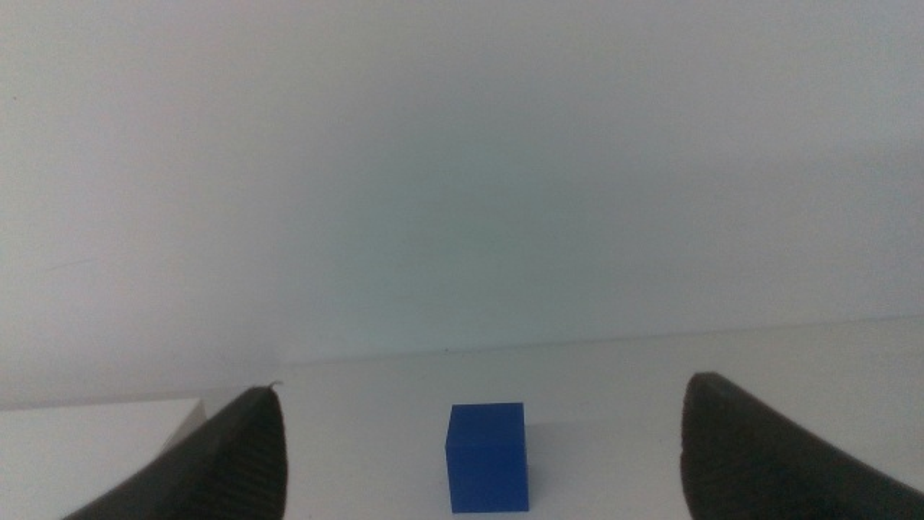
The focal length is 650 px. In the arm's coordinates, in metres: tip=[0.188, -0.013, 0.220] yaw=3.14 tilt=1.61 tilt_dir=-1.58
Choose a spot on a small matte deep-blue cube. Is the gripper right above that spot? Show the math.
Small matte deep-blue cube: at (485, 455)
Going straight down, the gripper lands: below the image
Gap right in the image: about 0.005 m
Gap up in the image: about 0.249 m
Image right, in the arm's axes = (cos(yaw), sin(yaw)) = (cos(3.14), sin(3.14)) = (-1.000, 0.002)
Image up, in the arm's axes = (-sin(yaw), cos(yaw)) = (-0.002, -1.000)
Move = gap right * image right + gap up * image up = 0.005 * (-1.000, 0.002) + 0.249 * (-0.002, -1.000) = (-0.005, -0.249) m
Target = tip + move = (0.188, -0.013) + (-0.005, -0.249) = (0.183, -0.262) m
Distance to move = sqrt((-0.005)^2 + (-0.249)^2) = 0.249 m
Lined up (within 0.02 m)? 0.249 >= 0.02, so no
